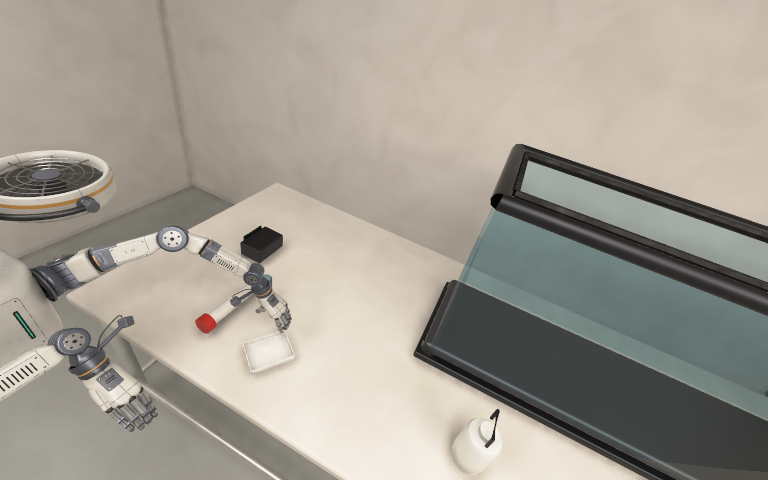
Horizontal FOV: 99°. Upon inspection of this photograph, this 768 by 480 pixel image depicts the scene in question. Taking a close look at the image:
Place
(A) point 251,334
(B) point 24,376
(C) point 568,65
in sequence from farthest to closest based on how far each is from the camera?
1. (C) point 568,65
2. (A) point 251,334
3. (B) point 24,376

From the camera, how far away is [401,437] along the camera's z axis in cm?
110.8

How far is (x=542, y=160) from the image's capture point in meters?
1.184

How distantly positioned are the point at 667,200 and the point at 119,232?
3.552 m

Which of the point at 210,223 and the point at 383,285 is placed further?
the point at 210,223

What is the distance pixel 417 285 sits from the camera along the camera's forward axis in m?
1.702

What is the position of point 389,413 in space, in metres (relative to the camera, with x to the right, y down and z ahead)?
(0.019, 0.614, 1.162)

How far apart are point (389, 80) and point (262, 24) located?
1.002 meters

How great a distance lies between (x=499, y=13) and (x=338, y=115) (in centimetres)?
116.8

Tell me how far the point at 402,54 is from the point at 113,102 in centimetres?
223.3

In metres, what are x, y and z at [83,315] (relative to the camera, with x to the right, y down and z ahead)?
(-1.935, 0.486, 2.116)

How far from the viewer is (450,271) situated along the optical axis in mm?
1843

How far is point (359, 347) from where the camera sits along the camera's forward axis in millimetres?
1348

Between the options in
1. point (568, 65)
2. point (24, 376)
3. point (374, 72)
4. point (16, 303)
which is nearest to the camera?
point (24, 376)

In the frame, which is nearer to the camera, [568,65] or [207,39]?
[568,65]

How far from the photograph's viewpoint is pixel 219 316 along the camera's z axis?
4.204ft

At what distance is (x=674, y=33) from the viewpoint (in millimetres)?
1462

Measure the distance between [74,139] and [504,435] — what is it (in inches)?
128.02

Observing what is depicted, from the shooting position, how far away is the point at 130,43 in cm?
244.5

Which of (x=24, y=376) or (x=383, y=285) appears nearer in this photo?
(x=24, y=376)

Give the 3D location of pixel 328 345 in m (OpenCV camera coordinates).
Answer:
(-0.224, 0.426, 1.327)

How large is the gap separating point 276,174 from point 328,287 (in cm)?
168.9

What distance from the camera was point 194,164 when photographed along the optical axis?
3293 mm
